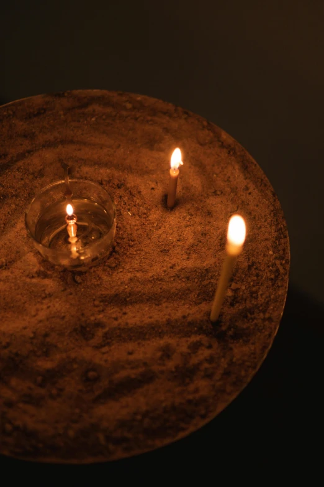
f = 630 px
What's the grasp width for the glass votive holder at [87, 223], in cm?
8 centimetres.
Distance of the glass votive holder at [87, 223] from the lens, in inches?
22 inches.
